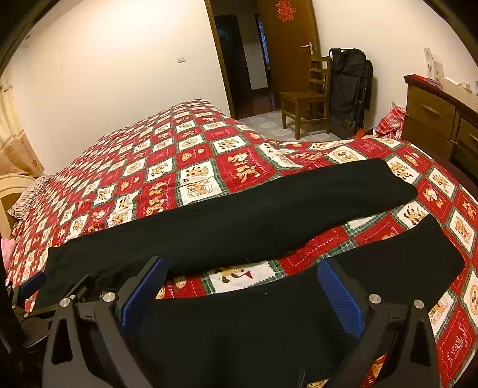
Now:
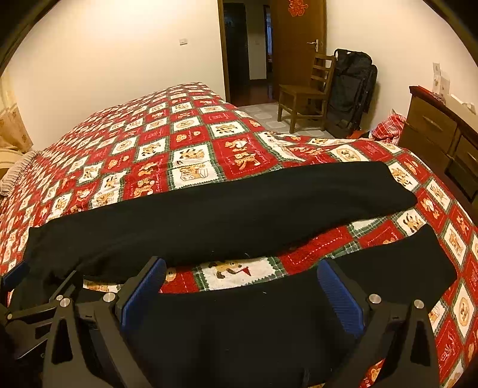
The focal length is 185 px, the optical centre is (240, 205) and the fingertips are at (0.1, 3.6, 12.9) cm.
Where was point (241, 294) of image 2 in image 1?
[244, 297]
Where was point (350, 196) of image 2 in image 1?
[346, 197]
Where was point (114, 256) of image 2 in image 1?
[128, 269]
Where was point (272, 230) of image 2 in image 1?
[271, 236]
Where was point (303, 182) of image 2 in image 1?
[299, 188]
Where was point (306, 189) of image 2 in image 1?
[302, 194]
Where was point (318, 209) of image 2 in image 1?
[315, 213]
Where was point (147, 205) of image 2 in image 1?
[157, 220]
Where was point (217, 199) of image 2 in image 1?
[220, 212]
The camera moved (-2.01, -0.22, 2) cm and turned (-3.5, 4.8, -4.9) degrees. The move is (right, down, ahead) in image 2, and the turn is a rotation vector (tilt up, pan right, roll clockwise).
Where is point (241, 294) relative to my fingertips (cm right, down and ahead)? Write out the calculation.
In image 1: (244, 297)
Lens distortion: small
Corrected for the turn = (244, 297) rotated by (3.5, -4.8, 4.9) degrees = (221, 283)
Parallax in x = 221 - 241 = -20 px
Pixels from centre = 221 - 240 = -19 px
Depth = (focal length * move right - pixels from centre * move ahead) / parallax = (185 * (-2.01) - (-19) * 2) / (-20) = (-371.85 - (-38)) / (-20) = -333.85 / (-20) = 16.7 cm
Right of the camera ~ 0.1 cm
Down from the camera ~ 8.8 cm
Offset = (right, down, depth) - fingertips = (0.1, 8.8, 16.7) - (0.1, 3.6, 12.9) = (0.0, 5.2, 3.8) cm
Between the fingers? no
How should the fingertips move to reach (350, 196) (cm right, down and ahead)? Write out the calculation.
In image 1: (346, 197)
Lens distortion: large, but it mostly cancels out here
Corrected for the turn = (346, 197) rotated by (3.5, -4.8, 4.9) degrees = (327, 194)
Parallax in x = 327 - 350 = -23 px
Pixels from centre = 327 - 240 = 87 px
Depth = (focal length * move right - pixels from centre * move ahead) / parallax = (185 * (-2.01) - 87 * 2) / (-23) = (-371.85 - 174) / (-23) = -545.85 / (-23) = 23.7 cm
Right of the camera ~ 16.1 cm
Down from the camera ~ -1.3 cm
Offset = (right, down, depth) - fingertips = (16.1, -1.3, 23.7) - (0.1, 3.6, 12.9) = (16.0, -4.9, 10.8) cm
Between the fingers? no
